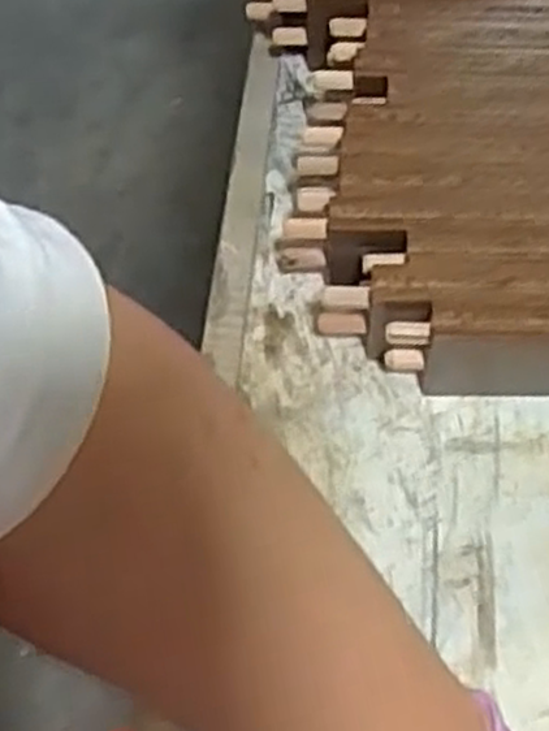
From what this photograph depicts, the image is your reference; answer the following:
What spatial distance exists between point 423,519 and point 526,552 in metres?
0.039

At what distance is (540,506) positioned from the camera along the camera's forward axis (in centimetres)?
37.2

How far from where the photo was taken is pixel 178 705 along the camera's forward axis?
244 mm

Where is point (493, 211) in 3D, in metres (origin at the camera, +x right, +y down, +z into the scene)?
(0.083, -0.058, 0.372)

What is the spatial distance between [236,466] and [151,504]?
0.020 meters

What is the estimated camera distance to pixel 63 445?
0.196 m

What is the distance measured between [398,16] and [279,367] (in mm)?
159

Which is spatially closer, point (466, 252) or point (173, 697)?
point (173, 697)

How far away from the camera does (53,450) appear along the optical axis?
195mm

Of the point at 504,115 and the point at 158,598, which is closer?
the point at 158,598

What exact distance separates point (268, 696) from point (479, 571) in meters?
0.144

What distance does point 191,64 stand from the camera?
1.664m

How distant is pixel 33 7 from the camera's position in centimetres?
184.8

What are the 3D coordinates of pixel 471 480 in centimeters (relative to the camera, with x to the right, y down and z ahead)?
(7.4, 4.3, 37.9)

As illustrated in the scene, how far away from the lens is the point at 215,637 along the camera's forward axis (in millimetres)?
233

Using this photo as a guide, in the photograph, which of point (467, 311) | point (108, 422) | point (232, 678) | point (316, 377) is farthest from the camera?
point (316, 377)

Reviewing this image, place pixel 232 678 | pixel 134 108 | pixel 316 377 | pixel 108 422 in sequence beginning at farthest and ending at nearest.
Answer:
pixel 134 108 → pixel 316 377 → pixel 232 678 → pixel 108 422

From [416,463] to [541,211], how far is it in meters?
0.107

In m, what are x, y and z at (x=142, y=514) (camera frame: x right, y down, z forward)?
(-0.028, 0.031, 0.220)

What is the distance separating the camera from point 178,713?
24.6 centimetres

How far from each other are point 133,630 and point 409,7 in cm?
29.6

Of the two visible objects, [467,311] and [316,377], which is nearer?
[467,311]

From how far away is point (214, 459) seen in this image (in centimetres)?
22.3
